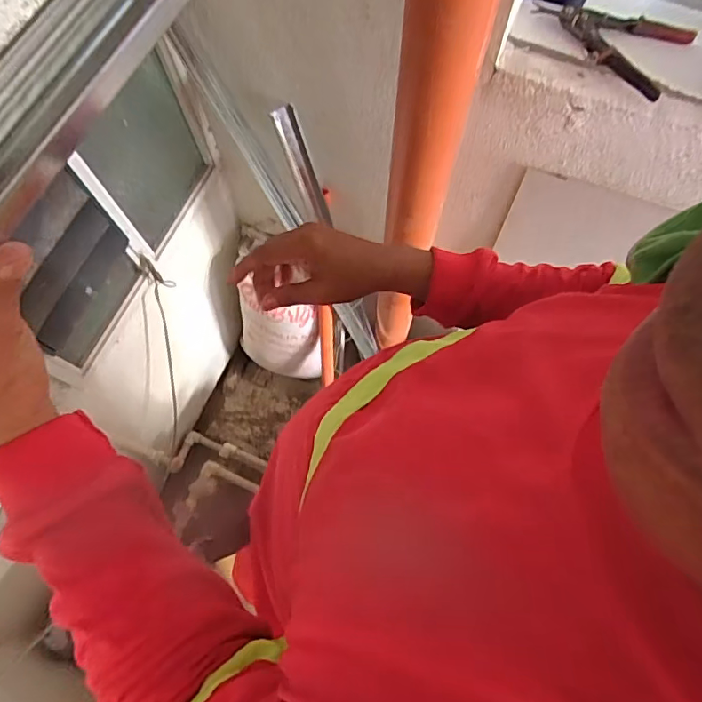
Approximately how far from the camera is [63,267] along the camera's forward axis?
904 mm

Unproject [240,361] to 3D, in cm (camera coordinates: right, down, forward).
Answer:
(-43.8, 4.0, 198.3)

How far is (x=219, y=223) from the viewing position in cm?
140.9

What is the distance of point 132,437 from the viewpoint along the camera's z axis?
1761 millimetres

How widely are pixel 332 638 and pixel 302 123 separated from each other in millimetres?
1021

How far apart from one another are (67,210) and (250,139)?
40.7 cm

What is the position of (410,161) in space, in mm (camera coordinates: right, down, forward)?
(93, -299, 782)

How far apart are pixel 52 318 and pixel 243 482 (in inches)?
35.84

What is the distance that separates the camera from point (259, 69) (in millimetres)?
924

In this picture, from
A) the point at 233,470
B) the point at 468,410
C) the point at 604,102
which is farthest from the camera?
the point at 233,470

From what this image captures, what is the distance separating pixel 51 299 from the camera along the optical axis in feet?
2.958

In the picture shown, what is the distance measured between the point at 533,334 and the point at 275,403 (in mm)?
1738

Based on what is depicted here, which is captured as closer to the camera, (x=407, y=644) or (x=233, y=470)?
(x=407, y=644)

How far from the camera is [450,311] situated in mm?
473

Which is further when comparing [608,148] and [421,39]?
[608,148]

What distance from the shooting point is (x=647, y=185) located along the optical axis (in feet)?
2.666

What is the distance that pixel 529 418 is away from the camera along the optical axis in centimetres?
22.1

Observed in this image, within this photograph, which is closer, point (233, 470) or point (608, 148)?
point (608, 148)

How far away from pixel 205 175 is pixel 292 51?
1.490 feet

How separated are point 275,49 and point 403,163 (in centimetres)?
33.5

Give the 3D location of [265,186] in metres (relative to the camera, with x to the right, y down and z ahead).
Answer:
(-0.202, -0.389, 1.176)

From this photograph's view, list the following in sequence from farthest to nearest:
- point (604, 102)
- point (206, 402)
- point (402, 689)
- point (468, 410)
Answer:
point (206, 402)
point (604, 102)
point (468, 410)
point (402, 689)

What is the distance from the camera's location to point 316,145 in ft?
3.506
